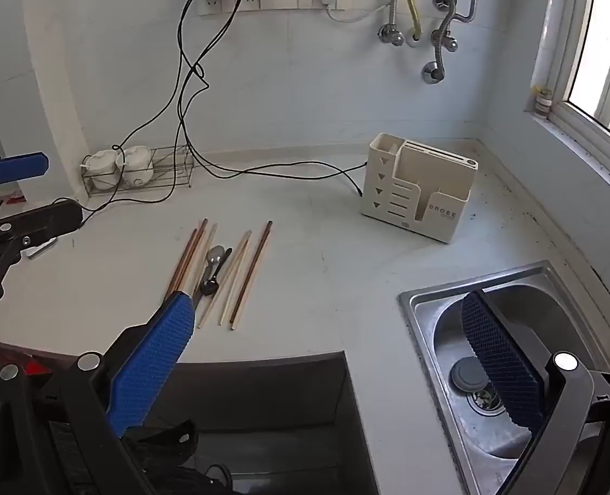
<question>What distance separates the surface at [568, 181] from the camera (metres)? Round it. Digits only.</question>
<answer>0.57</answer>
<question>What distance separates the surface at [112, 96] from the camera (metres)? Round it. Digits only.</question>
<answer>0.68</answer>
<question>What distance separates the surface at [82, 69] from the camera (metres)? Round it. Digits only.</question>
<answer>0.61</answer>
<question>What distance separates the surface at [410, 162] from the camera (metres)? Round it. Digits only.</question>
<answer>0.61</answer>
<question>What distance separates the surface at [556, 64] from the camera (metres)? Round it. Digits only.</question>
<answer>0.56</answer>
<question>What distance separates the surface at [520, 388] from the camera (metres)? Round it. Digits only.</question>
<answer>0.07</answer>
